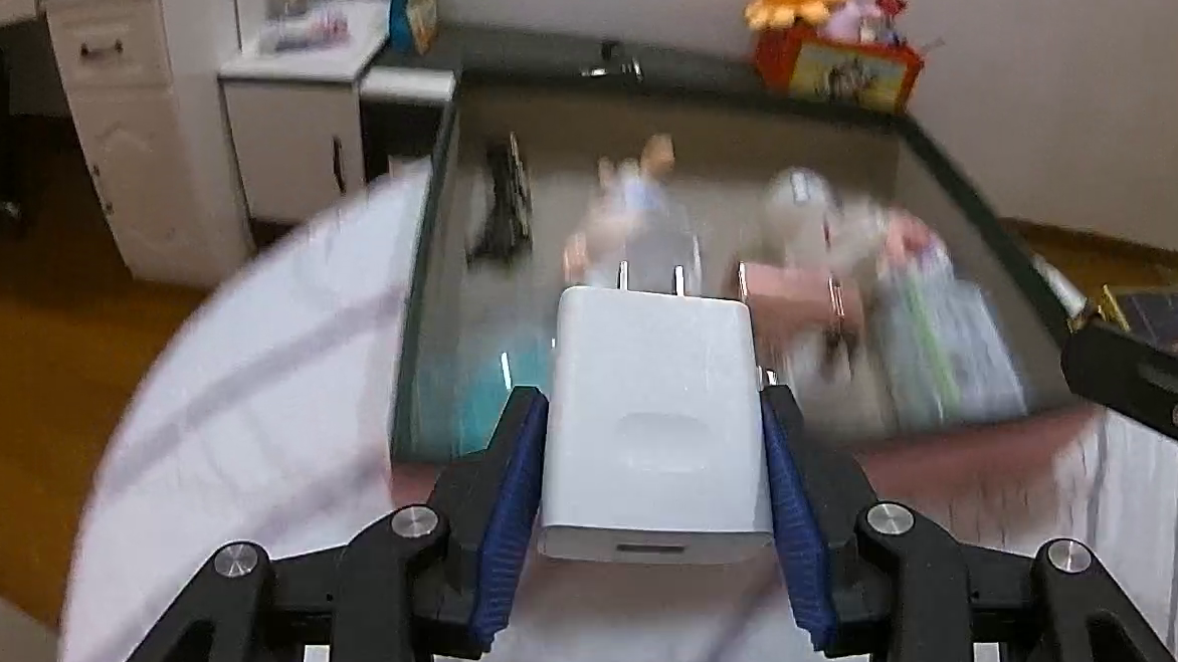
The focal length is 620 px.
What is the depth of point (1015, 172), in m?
1.67
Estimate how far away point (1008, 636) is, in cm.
5.9
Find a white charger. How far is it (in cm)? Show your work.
Pixel: (656, 454)
Edge pixels: (549, 421), (761, 433)
Span in the image = sqrt((761 - 549)^2 + (433 - 421)^2) = 212 px
Actual span ≈ 3.7 cm
Depth = focal length * actual span / span in the image = 620 * 3.7 / 212 = 10.8 cm
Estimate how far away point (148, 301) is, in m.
1.01
